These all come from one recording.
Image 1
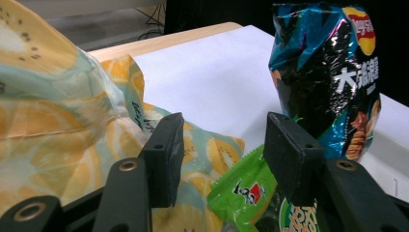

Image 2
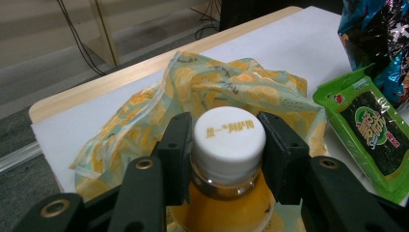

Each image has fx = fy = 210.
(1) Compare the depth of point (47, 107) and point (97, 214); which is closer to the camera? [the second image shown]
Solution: Point (97, 214) is nearer.
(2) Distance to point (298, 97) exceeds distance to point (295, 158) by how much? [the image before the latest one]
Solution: I'd say 13.3 cm.
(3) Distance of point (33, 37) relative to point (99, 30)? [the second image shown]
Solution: It's about 34.4 cm.
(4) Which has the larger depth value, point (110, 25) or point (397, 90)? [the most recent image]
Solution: Point (110, 25).
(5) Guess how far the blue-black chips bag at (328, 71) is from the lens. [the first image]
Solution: The depth is 18.9 cm.
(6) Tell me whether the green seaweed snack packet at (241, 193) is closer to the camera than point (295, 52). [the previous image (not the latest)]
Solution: yes
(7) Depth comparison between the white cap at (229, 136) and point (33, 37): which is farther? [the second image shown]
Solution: Point (33, 37) is further away.
